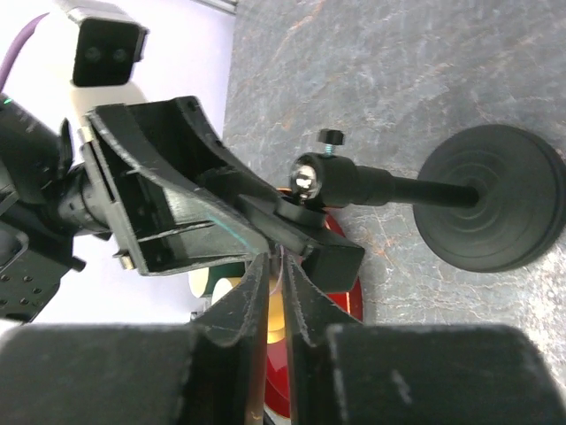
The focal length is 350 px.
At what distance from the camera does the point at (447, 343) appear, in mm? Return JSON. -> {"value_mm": 34}
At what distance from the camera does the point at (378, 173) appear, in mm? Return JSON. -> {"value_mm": 196}
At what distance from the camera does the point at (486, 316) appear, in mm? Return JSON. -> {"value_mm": 260}
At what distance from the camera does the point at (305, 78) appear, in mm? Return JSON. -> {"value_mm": 485}
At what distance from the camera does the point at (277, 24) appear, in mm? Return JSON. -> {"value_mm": 565}
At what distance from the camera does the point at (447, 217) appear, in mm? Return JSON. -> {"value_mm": 276}
